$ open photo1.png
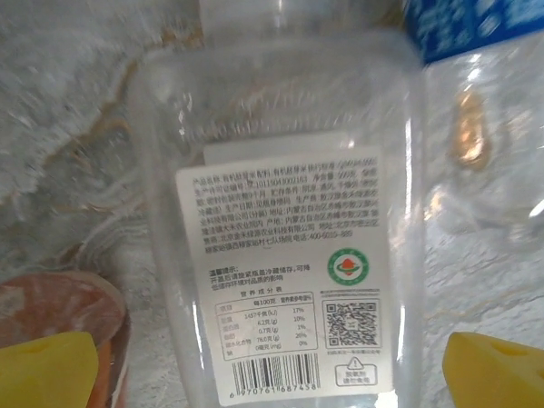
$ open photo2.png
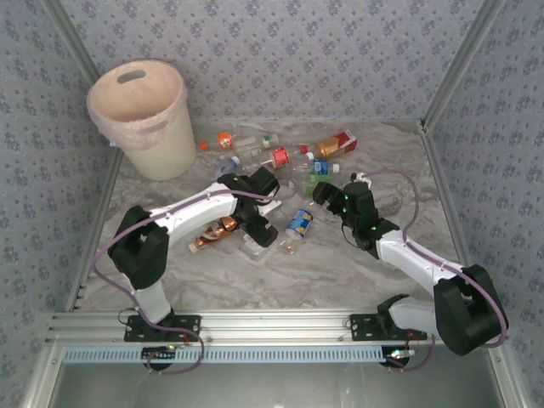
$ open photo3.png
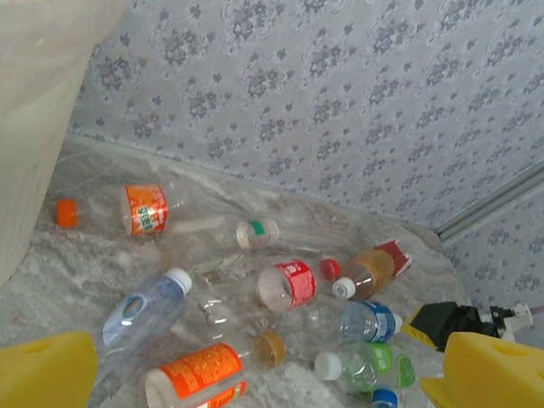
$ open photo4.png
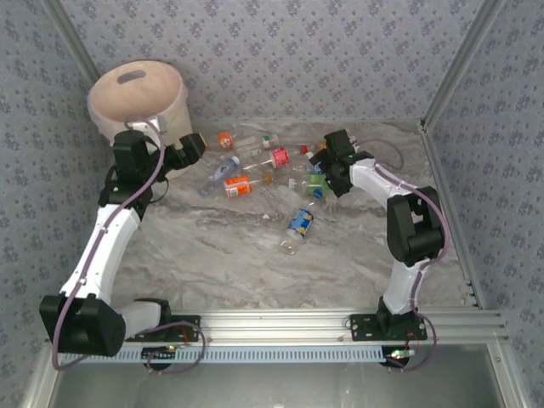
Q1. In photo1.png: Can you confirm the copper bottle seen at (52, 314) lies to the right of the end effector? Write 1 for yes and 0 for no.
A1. 0

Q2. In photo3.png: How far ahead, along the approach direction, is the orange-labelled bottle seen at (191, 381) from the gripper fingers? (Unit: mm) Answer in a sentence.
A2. The approach depth from the fingertips to the orange-labelled bottle seen at (191, 381) is about 150 millimetres.

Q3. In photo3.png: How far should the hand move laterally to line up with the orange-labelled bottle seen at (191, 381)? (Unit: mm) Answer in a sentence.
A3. Relative to the jaws, the side-to-side position of the orange-labelled bottle seen at (191, 381) is 67 millimetres left.

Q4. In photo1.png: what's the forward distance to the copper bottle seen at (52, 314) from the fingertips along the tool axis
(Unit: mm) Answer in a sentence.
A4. The remaining forward travel before the fingers are even with the copper bottle seen at (52, 314) is 35 millimetres.

